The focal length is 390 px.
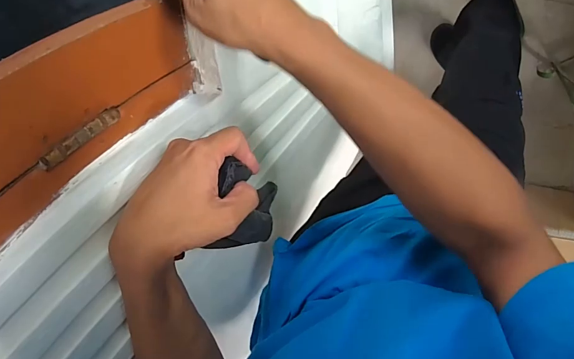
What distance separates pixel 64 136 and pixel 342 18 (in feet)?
1.679

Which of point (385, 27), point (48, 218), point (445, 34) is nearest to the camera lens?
point (48, 218)

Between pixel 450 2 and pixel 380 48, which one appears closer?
pixel 380 48

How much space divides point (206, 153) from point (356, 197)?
364 millimetres

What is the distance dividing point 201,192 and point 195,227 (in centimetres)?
2.5

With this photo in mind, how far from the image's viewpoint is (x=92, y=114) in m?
0.280

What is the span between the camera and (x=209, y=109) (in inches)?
14.82

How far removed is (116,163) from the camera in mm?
294

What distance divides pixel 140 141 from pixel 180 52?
0.347 ft

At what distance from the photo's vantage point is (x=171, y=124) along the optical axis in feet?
1.121

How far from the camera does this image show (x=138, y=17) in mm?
300

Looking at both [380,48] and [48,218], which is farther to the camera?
[380,48]

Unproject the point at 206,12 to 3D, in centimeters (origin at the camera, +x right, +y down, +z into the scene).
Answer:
(-5.8, -12.1, 25.5)

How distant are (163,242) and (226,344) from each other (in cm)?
30.6

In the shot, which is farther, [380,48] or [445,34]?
[445,34]

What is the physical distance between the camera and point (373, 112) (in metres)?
0.259

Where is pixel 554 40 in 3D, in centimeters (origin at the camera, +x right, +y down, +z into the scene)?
(72.7, -36.7, 80.1)

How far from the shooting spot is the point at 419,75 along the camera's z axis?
3.436ft

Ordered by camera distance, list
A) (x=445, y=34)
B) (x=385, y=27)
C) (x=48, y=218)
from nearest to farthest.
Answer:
(x=48, y=218), (x=385, y=27), (x=445, y=34)

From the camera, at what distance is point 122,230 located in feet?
0.866

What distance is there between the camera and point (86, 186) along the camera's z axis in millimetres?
269

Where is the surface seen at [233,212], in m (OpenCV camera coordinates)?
(-0.038, 0.024, 0.278)

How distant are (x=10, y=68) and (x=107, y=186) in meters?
0.117
